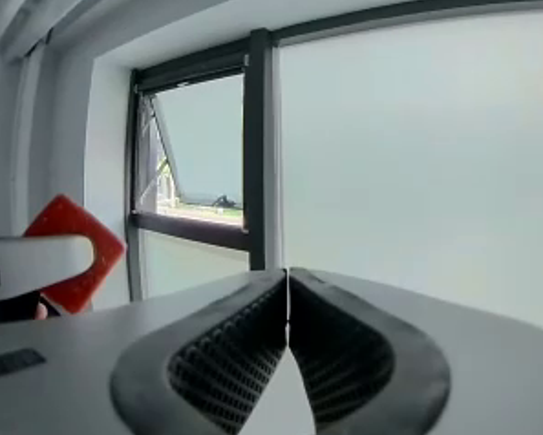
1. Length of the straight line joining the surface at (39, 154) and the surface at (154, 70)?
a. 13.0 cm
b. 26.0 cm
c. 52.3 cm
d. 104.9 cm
d
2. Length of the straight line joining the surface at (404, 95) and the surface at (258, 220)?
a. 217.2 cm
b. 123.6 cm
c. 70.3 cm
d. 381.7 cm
c
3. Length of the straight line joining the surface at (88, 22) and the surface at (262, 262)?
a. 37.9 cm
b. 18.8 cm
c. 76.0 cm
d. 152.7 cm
d
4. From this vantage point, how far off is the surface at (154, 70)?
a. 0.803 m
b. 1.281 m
b
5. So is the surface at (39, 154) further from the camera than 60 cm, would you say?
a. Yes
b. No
a
